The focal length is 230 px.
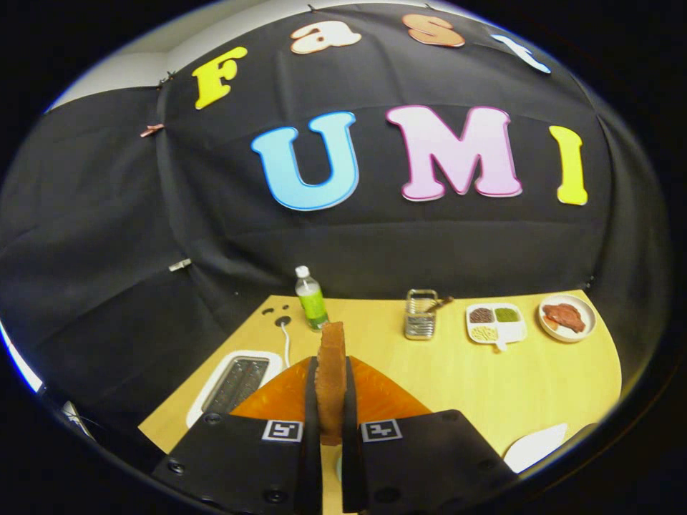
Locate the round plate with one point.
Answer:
[568, 318]

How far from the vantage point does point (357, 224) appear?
0.662 m

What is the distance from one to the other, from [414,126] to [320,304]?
586 millimetres

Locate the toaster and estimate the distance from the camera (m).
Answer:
[235,383], 0.286 m

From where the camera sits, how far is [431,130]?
0.491m

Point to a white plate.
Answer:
[535, 447]

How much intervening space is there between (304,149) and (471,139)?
458mm

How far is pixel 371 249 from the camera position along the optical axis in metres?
0.686

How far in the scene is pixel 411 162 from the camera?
21.49 inches

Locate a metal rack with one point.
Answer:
(421,315)

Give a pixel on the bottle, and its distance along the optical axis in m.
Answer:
(311,299), 0.571 m

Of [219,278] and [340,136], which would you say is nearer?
[340,136]

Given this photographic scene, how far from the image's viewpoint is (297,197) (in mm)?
663

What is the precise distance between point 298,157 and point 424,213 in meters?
0.394

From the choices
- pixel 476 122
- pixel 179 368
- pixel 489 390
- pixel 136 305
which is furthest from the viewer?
pixel 179 368

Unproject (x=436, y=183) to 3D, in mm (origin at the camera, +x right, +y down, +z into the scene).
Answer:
(245, -224, 553)

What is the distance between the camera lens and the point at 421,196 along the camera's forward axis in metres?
0.581

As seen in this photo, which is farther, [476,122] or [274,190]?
[274,190]

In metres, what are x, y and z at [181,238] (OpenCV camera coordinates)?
(-0.643, -0.094, 0.772)

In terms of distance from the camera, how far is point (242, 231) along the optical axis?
2.509 ft

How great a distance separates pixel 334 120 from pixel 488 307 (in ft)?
2.318

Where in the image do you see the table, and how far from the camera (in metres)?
[477, 380], 0.346 metres

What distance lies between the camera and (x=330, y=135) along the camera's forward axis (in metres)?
0.559
